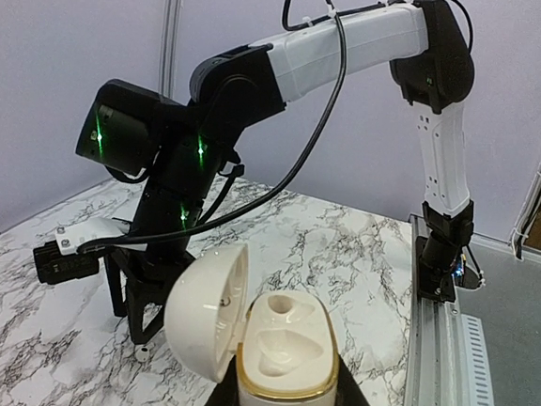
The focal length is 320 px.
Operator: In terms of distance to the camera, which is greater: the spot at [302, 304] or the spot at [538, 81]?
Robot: the spot at [538, 81]
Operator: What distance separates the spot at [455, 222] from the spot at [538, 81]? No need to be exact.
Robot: about 43 centimetres
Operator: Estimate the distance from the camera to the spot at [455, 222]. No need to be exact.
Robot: about 43 centimetres
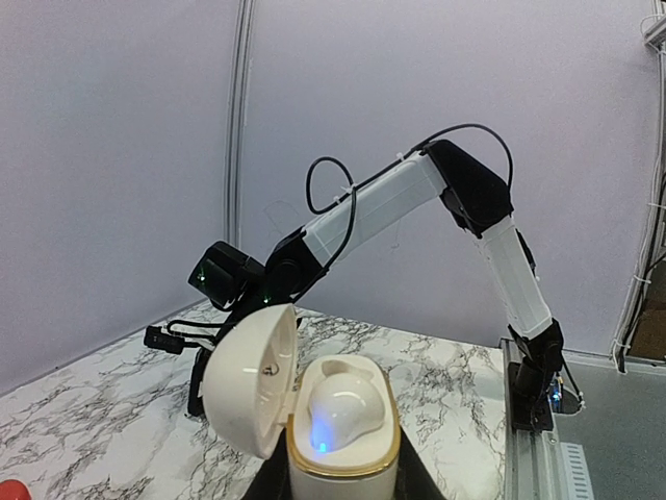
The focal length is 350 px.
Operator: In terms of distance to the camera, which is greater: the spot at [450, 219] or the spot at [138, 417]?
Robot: the spot at [450, 219]
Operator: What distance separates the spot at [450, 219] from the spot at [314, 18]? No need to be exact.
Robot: about 59 centimetres
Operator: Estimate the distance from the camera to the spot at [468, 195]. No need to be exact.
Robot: about 38 centimetres
